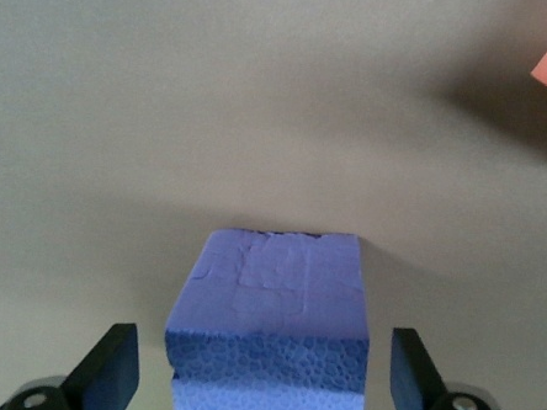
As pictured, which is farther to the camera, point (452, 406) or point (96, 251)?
point (96, 251)

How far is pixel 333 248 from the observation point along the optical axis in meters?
0.182

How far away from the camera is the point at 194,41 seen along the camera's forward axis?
0.529 feet

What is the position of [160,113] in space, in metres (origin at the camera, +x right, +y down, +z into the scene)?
(-0.041, -0.034, 0.175)

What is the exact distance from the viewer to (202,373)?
0.148m

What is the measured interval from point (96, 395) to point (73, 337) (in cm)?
11.7

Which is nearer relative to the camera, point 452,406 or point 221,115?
point 452,406

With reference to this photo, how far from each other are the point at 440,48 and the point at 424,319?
0.113 meters

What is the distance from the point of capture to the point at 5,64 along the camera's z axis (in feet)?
0.569

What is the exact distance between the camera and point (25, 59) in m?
0.172

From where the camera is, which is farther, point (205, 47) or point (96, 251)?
point (96, 251)

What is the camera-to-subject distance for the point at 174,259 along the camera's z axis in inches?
8.05

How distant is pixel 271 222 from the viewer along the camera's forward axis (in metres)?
0.191

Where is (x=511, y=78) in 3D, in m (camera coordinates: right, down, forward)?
(0.080, -0.043, 0.154)

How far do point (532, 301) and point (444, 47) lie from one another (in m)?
0.112

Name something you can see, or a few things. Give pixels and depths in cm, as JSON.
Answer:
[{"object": "purple block", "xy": [265, 366], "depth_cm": 14.4}]

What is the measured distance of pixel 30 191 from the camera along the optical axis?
19.7cm

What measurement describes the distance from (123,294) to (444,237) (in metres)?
0.139
